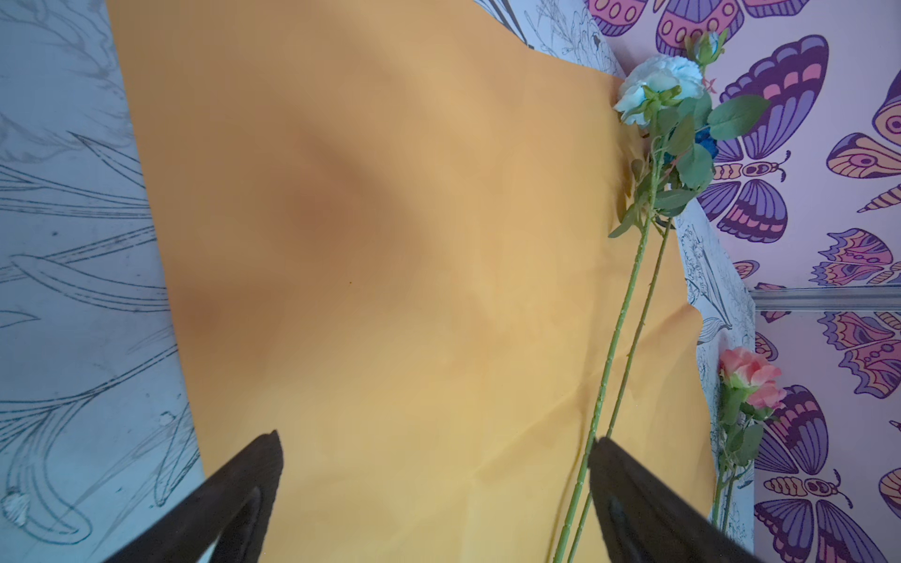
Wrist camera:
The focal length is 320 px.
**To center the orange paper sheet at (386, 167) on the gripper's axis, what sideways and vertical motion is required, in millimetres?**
25 left, then 57 up

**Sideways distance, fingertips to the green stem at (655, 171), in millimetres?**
233 right

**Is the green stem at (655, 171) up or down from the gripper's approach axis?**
up

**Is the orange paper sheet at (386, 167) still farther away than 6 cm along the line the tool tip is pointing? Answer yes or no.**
yes

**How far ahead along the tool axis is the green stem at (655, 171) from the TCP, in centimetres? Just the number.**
27.0

